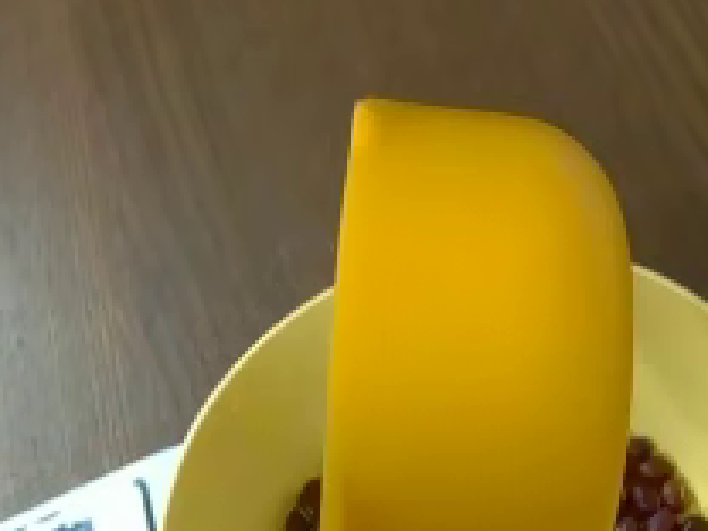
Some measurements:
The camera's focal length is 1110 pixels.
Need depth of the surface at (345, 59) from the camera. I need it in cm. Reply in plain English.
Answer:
The surface at (345, 59) sits 38.9 cm from the camera.
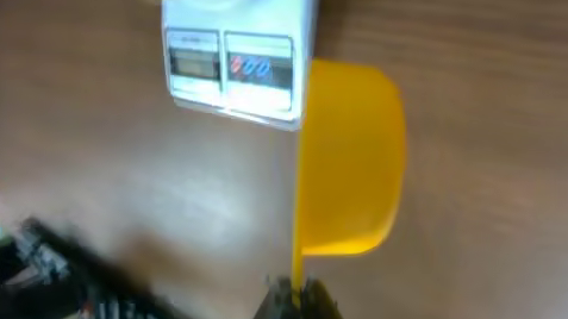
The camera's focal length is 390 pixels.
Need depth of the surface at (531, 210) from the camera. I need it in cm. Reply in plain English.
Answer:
The surface at (531, 210) sits 22.3 cm from the camera.
